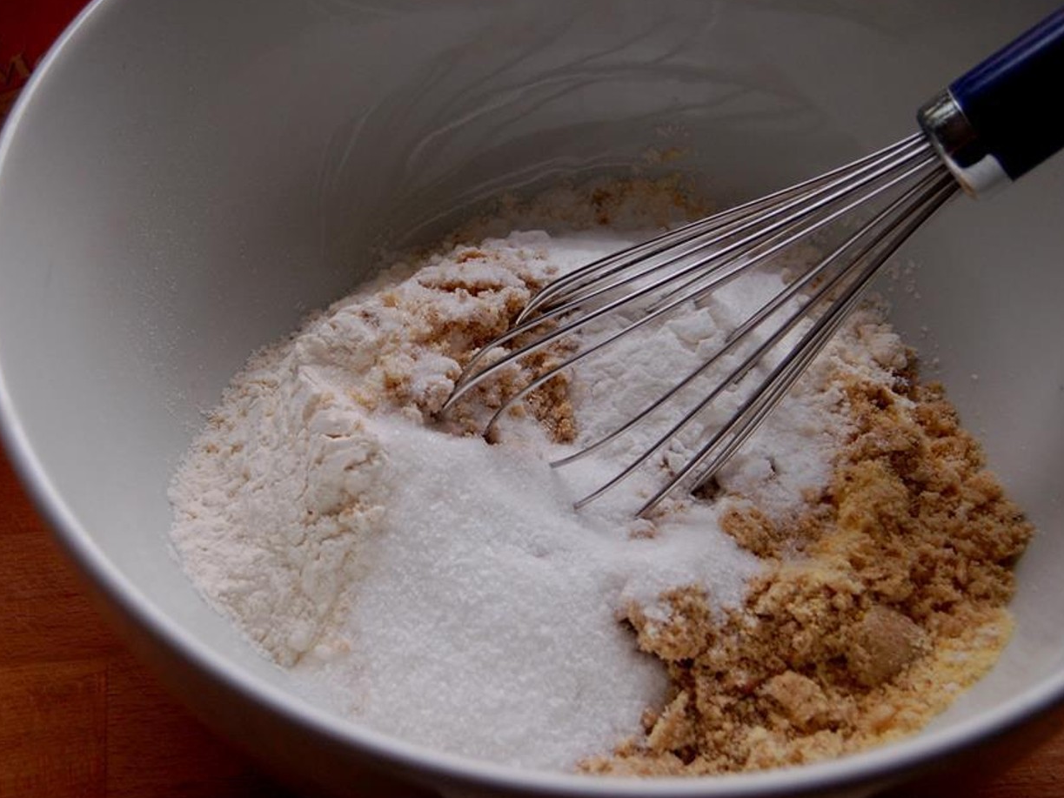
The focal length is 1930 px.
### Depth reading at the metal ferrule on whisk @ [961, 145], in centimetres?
39.0 cm.

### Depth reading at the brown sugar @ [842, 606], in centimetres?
42.3 cm.

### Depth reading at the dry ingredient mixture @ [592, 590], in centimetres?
42.4 cm.

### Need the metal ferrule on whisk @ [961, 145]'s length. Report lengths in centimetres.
2.2 cm.

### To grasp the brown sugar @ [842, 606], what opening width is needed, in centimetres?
6.1 cm.

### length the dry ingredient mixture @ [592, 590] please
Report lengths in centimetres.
18.8 cm.

